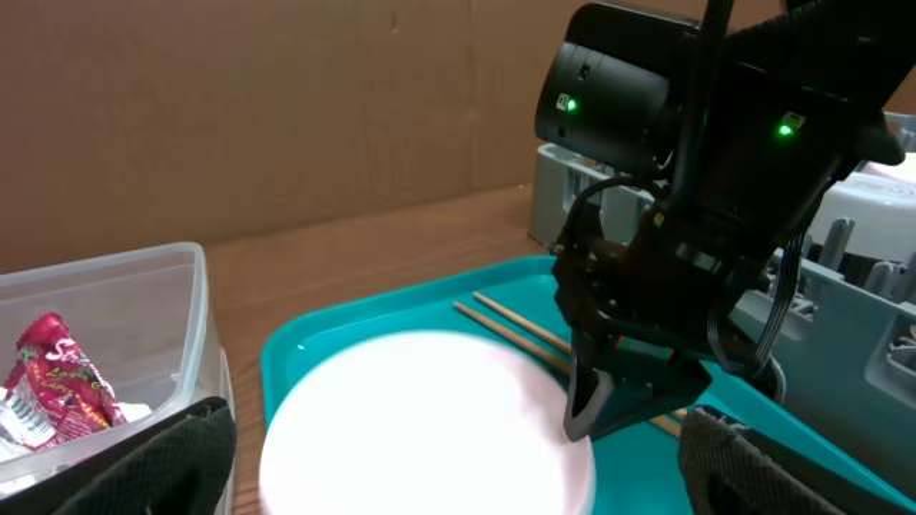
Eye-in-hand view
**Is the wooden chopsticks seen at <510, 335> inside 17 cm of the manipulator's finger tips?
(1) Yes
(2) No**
2

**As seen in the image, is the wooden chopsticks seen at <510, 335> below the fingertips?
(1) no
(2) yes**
1

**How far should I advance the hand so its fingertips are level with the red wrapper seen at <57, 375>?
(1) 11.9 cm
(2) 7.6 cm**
1

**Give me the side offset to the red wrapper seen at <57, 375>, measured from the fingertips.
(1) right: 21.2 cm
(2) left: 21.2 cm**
2

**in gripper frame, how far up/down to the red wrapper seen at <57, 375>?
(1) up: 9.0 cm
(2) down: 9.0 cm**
2

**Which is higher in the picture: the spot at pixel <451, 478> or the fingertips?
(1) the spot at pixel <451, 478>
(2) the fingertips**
2

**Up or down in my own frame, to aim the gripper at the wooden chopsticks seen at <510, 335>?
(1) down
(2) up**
1

